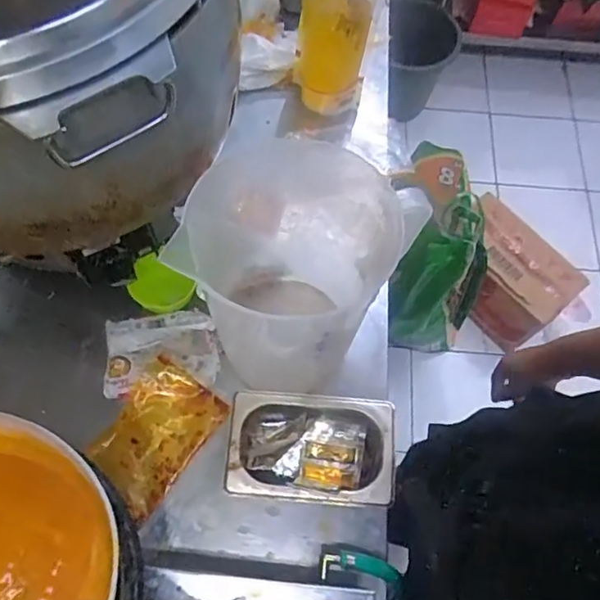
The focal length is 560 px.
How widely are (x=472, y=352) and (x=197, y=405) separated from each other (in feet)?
3.488

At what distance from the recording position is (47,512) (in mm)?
498

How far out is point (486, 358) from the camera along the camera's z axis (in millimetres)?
1557

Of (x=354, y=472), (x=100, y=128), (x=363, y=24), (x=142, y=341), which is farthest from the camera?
(x=363, y=24)

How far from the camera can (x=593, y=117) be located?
1.829m

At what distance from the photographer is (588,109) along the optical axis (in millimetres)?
1838

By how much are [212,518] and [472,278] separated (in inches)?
33.18

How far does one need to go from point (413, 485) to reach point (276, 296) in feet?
0.948

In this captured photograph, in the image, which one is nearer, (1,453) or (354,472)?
(1,453)

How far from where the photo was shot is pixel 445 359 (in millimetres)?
1558

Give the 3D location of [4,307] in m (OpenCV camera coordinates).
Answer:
(-0.398, 0.010, 0.742)

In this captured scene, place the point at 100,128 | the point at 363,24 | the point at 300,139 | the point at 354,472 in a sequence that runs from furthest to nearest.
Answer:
the point at 300,139
the point at 363,24
the point at 354,472
the point at 100,128

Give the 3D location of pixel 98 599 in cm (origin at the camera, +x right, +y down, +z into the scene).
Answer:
(-17.3, 25.7, 47.1)

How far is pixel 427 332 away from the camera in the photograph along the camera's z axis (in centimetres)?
139.4

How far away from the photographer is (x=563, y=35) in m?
1.800

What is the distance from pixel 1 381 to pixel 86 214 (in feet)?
1.015

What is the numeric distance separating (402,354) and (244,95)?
2.921 feet

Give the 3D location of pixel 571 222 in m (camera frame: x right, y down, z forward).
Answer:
(0.813, -0.232, 1.722)

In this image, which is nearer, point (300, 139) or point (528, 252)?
point (300, 139)

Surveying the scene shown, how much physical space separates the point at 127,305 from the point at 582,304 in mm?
1361

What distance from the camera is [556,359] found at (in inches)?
28.15

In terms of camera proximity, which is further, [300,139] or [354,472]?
[300,139]

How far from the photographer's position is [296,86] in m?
0.902
